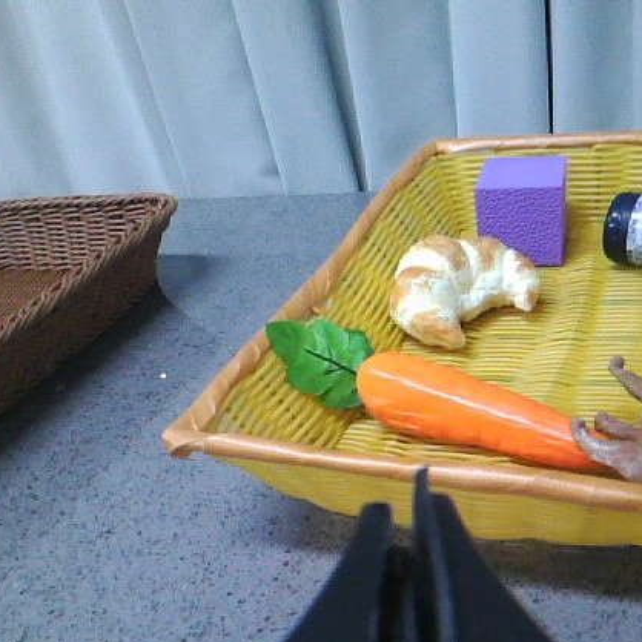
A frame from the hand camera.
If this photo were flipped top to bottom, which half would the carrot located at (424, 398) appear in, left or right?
right
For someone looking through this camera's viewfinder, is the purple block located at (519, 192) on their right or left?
right
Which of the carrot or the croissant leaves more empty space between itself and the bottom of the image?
the croissant
